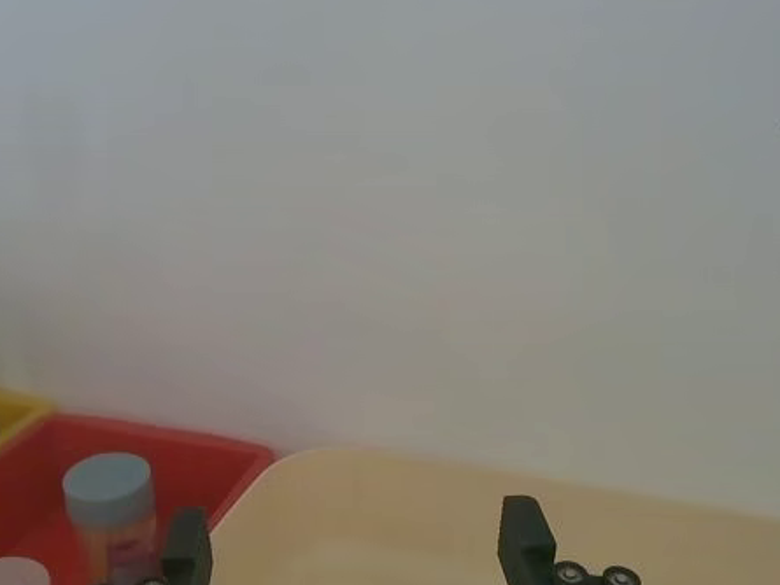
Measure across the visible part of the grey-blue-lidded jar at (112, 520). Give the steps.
True size ≈ 4.4 cm
Edge pixels: (74, 524), (154, 517)
Size in pixels = √((154 − 74)² + (524 − 517)²) = 80 px
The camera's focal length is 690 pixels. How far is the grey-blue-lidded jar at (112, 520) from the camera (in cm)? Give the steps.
Distance = focal length × true size / size in pixels = 690 × 4.4 / 80 = 38.0 cm
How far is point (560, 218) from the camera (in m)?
0.353
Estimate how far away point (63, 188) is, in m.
0.446
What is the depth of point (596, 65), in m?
0.316
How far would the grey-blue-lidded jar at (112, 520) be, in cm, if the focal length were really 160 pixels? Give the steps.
Distance = focal length × true size / size in pixels = 160 × 4.4 / 80 = 8.8 cm
